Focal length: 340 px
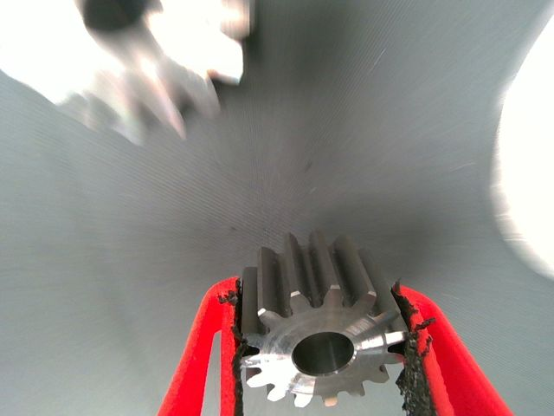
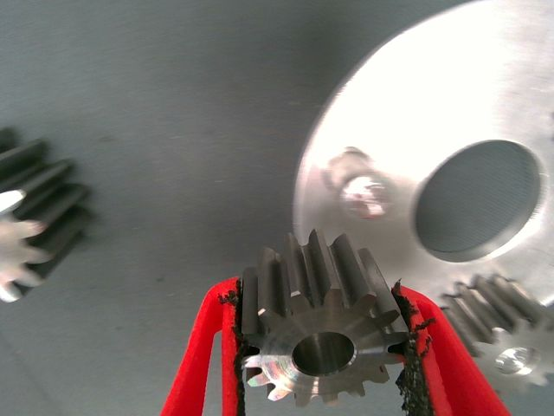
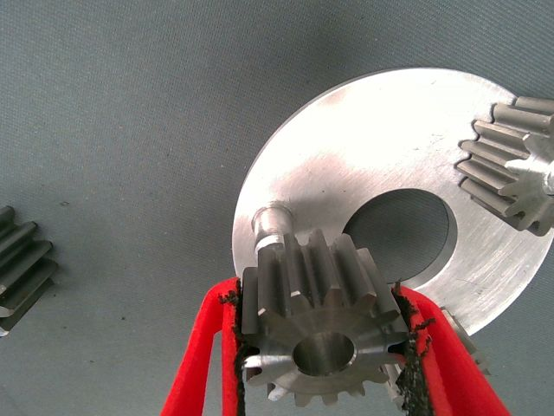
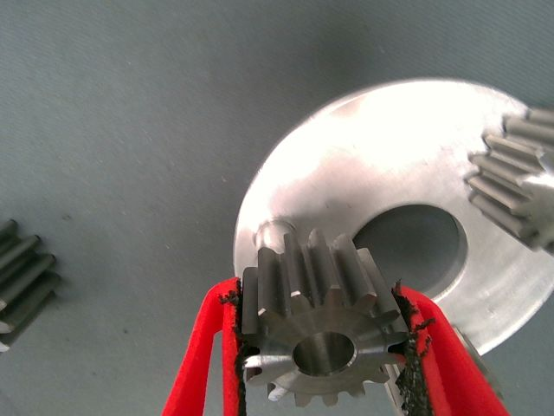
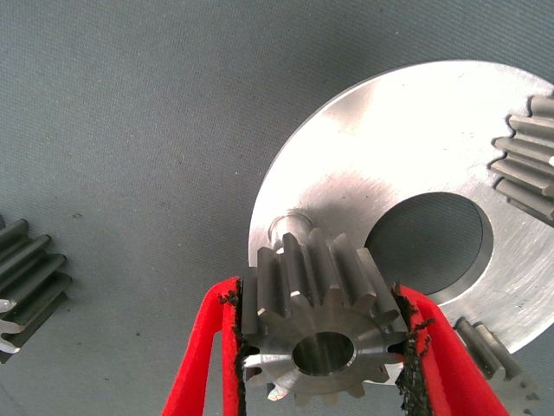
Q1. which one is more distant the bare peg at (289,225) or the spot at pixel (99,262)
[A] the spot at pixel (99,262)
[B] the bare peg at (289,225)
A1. A

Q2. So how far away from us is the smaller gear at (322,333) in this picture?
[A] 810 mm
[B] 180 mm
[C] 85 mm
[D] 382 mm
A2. C

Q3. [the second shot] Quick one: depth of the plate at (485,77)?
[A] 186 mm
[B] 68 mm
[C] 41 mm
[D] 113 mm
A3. D

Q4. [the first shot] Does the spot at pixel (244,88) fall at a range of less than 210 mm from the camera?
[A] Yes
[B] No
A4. A

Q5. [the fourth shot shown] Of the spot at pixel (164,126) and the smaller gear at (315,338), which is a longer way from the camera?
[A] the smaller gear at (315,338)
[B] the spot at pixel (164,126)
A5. B

